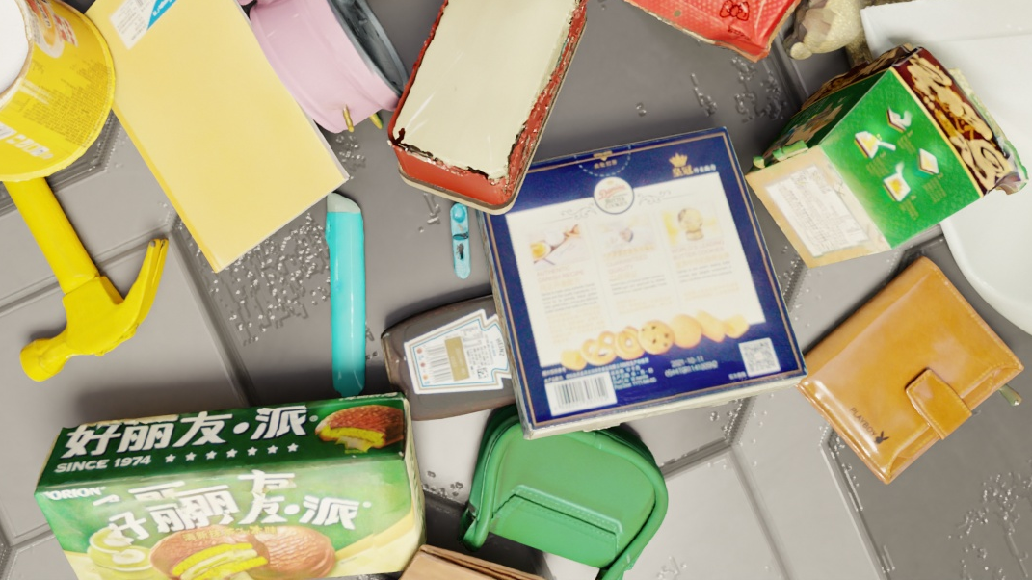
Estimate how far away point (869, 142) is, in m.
0.521
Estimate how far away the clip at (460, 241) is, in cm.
64.0
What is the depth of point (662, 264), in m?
0.571
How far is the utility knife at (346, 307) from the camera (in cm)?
64.6
